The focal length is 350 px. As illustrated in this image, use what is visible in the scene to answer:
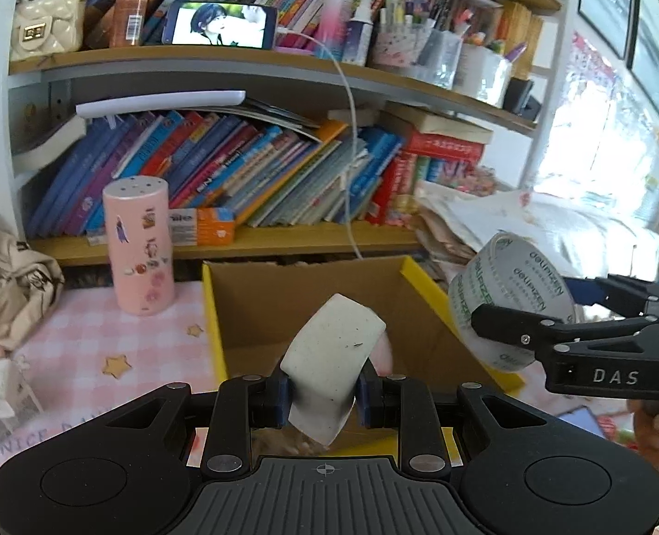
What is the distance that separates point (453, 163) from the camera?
2.194 feet

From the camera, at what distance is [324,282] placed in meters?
0.388

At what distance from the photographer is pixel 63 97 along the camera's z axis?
470 mm

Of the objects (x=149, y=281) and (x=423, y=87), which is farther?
(x=423, y=87)

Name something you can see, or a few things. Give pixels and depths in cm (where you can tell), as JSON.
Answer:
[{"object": "pink sticker-covered cylinder", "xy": [138, 246], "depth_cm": 36.0}, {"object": "yellow-rimmed cardboard box", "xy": [212, 315], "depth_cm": 26.7}, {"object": "small carton", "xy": [2, 399]}, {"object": "pink checked cloth", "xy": [94, 343], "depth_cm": 34.7}, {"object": "white eraser-like block", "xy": [333, 357], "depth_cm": 12.3}]

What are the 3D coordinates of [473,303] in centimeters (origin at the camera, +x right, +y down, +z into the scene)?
(8.3, 2.0, 18.6)

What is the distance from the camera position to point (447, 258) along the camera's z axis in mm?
555

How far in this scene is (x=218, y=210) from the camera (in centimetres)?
52.9

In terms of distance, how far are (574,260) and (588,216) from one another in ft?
1.407

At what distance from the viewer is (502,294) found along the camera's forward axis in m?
0.174

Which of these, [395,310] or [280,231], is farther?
[280,231]

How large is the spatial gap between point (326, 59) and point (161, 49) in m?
0.218

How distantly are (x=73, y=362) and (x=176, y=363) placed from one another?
0.437ft

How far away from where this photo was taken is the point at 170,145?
18.19 inches

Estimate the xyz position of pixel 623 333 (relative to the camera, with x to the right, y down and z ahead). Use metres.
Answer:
(0.136, 0.029, 0.114)

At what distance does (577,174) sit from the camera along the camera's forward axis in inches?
48.26

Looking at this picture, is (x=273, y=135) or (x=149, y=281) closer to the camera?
(x=149, y=281)

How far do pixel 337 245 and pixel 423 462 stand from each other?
54.0 centimetres
